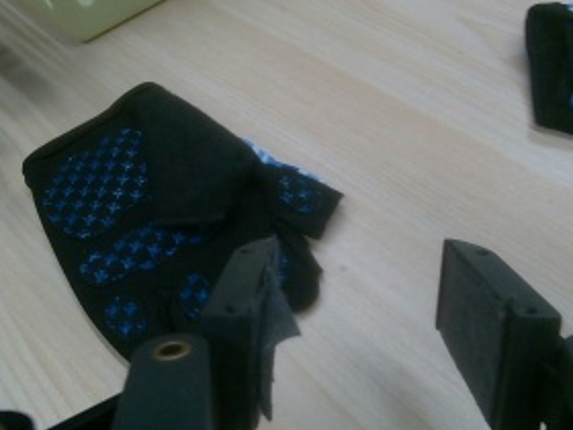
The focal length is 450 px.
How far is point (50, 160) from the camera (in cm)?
18.6
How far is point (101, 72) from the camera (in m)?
0.228
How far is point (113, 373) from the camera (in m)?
0.145
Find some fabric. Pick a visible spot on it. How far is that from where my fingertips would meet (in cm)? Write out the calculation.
Where the fingertips would meet: pixel (353, 269), depth ≈ 11.2 cm
Fabric: pixel (158, 191), depth ≈ 16.5 cm
Ahead = object depth − fingertip depth = 16.5 − 11.2 = 5.3 cm
Right of the fingertips ≈ -6.8 cm
Down from the fingertips ≈ -2.6 cm
Total distance = √(ahead² + right² + down²) = √(5.3² + (-6.8)² + (-2.6)²) = 9.0 cm
